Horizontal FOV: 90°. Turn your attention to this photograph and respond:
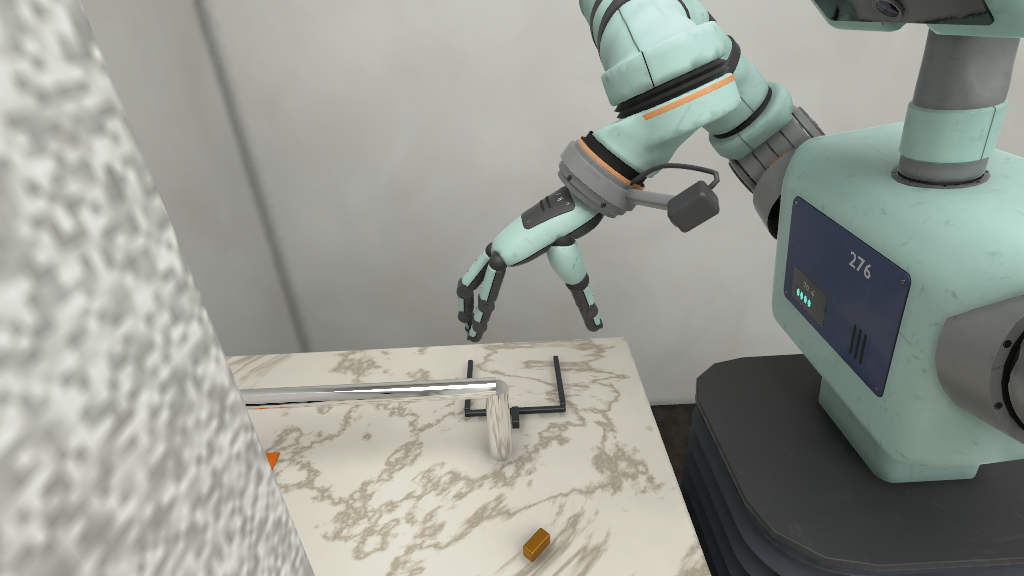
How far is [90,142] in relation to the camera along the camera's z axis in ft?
0.51

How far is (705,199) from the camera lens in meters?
0.29

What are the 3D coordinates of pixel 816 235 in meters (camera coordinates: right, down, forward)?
(0.314, -0.054, 0.533)

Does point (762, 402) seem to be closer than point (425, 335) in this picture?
Yes

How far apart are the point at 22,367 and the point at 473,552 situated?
49.4 centimetres

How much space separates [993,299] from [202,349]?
478mm

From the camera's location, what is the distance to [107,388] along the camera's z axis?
0.16 meters

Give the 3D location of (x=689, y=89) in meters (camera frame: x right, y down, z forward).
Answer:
(0.107, -0.120, 0.311)

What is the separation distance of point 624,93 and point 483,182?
1.19 meters

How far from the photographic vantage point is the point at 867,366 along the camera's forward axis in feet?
1.58

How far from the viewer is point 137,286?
17.2cm

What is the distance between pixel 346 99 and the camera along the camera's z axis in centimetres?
136.6

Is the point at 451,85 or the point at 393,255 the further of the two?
the point at 393,255

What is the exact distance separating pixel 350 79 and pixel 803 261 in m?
1.19

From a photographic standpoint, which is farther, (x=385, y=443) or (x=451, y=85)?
(x=451, y=85)

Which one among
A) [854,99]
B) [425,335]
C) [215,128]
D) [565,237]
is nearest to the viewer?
[565,237]

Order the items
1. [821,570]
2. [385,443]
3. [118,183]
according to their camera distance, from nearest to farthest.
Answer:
[118,183]
[821,570]
[385,443]

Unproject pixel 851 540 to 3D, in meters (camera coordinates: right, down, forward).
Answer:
(0.337, 0.250, 0.512)

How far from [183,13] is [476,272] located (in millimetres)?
1236

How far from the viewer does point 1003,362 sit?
13.37 inches

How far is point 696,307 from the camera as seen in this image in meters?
1.73

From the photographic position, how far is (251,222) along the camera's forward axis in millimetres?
1452

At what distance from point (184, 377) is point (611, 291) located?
61.33 inches
